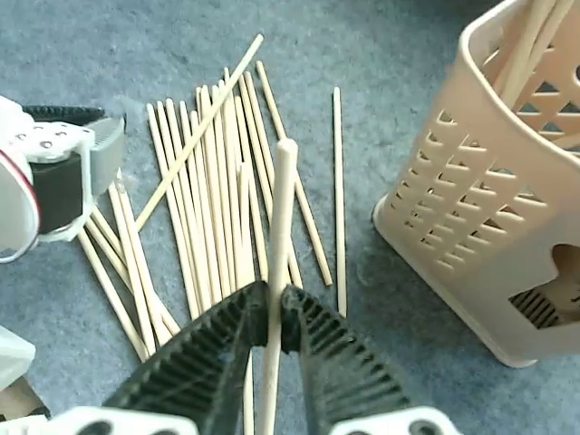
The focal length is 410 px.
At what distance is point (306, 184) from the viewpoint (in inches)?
11.96

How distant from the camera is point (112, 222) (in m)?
0.28

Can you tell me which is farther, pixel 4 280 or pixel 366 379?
pixel 4 280

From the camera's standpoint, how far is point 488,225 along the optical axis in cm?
20.1

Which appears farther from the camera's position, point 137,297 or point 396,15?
point 396,15

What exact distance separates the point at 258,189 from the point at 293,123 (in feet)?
0.21

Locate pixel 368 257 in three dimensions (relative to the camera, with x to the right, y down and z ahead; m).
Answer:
(0.048, 0.028, 0.284)

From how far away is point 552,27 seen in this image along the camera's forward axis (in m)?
0.17

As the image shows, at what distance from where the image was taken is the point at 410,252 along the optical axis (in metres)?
0.28

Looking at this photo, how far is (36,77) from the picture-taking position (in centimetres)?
32.4

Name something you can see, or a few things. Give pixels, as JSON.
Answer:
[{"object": "single chopstick", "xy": [282, 208]}]

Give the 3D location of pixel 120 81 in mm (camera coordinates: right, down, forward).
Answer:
(-143, -109, 327)

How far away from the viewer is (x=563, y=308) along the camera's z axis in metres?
0.20

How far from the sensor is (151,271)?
27.1cm

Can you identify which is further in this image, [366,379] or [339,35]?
[339,35]

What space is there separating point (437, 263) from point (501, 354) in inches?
2.83

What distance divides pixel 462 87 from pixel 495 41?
0.04 m
